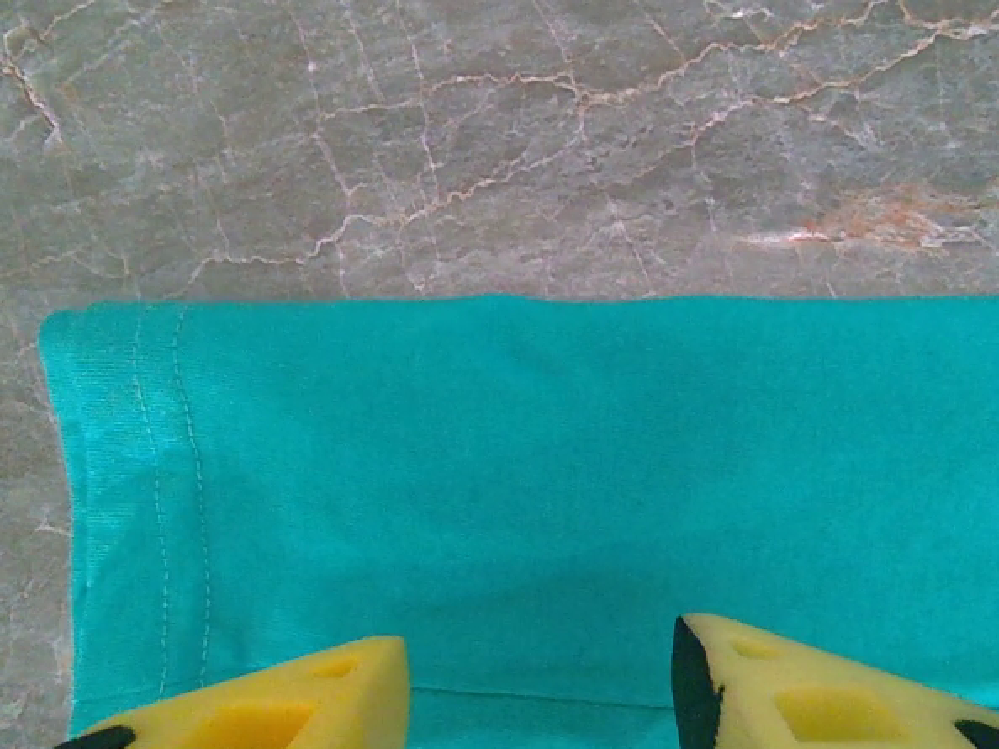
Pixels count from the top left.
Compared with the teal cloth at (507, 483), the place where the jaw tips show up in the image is lower.
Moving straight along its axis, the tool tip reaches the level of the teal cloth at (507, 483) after 3 cm.
